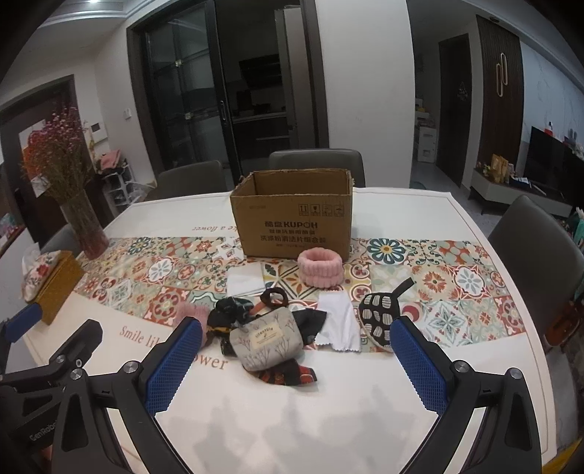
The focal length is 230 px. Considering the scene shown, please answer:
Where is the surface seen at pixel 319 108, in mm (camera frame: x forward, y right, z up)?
(1296, 170, 830)

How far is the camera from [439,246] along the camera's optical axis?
0.460m

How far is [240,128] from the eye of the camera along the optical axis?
3252 mm

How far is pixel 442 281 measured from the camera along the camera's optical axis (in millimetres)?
374

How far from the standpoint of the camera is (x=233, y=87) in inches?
119.09

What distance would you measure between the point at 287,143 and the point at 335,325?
10.931ft

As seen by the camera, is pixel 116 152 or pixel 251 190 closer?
pixel 251 190

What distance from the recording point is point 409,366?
81 millimetres

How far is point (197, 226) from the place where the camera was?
2.163 feet

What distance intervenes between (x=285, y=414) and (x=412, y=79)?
165.9 cm

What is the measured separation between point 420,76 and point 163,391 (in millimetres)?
4302

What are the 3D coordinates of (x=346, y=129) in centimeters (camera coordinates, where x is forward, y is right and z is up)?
(134.5, 35.3, 70.6)

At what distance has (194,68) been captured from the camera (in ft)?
4.186

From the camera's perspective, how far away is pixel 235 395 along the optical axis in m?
0.258

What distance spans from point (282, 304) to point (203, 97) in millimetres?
1734

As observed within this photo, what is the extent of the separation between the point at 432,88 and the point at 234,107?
126.86 inches

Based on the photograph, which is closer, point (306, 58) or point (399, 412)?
point (399, 412)

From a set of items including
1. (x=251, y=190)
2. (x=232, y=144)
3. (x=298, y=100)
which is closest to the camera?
(x=251, y=190)

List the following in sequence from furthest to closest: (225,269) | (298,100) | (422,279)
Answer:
(298,100)
(225,269)
(422,279)

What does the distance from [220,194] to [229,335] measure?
25.23 inches

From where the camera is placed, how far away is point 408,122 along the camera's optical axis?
121.6 centimetres

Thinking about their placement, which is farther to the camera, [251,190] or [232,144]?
[232,144]

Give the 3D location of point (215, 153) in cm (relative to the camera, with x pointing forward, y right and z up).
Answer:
(172.7, -63.2, 69.5)
